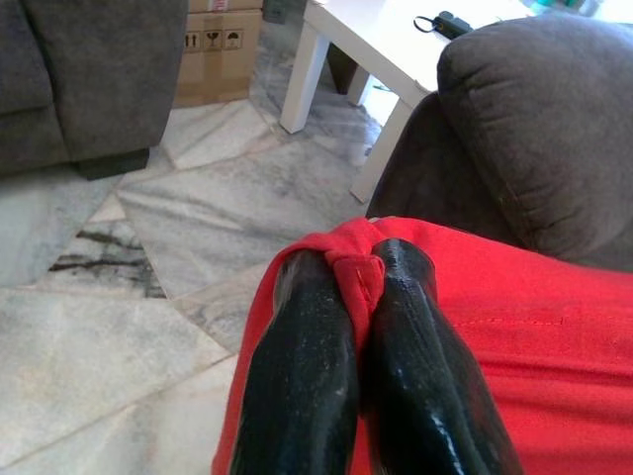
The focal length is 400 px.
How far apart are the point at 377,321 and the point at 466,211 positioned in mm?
452

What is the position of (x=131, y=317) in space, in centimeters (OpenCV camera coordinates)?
(-32.6, 13.7, 69.4)

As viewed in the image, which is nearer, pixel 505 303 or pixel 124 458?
pixel 505 303

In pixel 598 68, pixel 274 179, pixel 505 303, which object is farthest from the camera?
pixel 274 179

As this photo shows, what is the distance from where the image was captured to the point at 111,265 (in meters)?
0.734

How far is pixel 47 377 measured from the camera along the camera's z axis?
61.2 centimetres

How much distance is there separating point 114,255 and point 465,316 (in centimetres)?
76.8

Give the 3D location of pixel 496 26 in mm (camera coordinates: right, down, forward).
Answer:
(190, -228, 429)

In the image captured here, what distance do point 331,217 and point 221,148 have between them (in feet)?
1.023

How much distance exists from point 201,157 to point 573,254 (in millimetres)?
771

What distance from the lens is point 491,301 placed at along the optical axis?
108 millimetres

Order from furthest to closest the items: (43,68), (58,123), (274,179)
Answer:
(274,179), (58,123), (43,68)

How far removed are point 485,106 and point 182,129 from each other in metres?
0.753

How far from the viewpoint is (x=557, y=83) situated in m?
0.387

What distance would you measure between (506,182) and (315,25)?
603mm

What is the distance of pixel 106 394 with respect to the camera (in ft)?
2.039

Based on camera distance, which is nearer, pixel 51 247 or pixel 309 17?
pixel 51 247

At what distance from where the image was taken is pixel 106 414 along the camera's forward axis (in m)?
0.608

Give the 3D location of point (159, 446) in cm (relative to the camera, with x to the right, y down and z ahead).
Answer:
(-24.1, 31.5, 60.4)

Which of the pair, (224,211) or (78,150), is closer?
(78,150)

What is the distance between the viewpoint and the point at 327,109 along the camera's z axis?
116.3cm

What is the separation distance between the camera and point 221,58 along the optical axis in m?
0.944

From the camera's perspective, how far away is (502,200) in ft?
1.384
